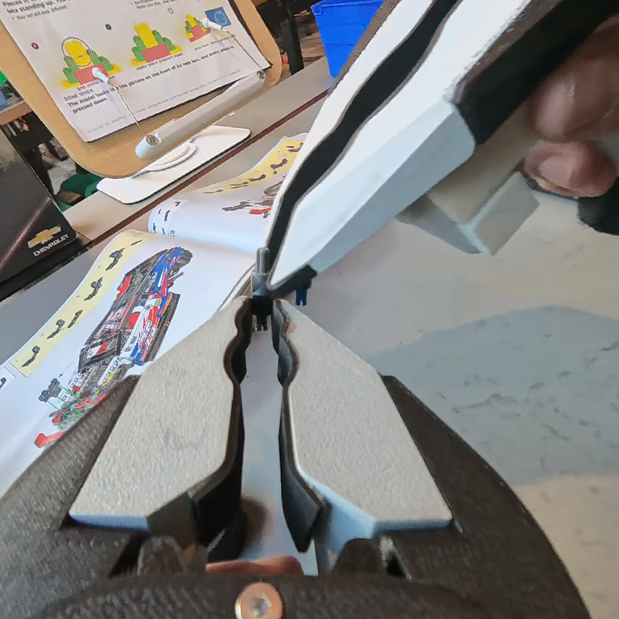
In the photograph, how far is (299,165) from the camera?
130 millimetres

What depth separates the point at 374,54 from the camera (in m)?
0.133

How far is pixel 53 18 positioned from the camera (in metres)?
0.404

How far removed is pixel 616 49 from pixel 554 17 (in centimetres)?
3.2

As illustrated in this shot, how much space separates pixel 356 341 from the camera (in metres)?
0.256

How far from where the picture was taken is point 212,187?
43.8 cm

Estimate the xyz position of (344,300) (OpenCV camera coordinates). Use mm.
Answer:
(23, -5, 288)

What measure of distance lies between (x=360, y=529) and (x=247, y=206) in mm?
323

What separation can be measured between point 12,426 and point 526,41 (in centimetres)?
32.6

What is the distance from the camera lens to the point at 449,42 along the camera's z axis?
0.103 metres

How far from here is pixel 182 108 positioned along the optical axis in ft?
1.561

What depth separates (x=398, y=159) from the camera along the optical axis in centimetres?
10.0

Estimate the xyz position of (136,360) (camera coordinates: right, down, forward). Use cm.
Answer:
(-11.8, 3.5, 24.7)

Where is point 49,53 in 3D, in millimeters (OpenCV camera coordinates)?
(-276, -268, 398)

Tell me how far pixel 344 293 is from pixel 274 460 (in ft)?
0.446

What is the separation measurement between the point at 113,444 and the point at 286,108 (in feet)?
2.233

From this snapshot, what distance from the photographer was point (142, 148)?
0.435 meters
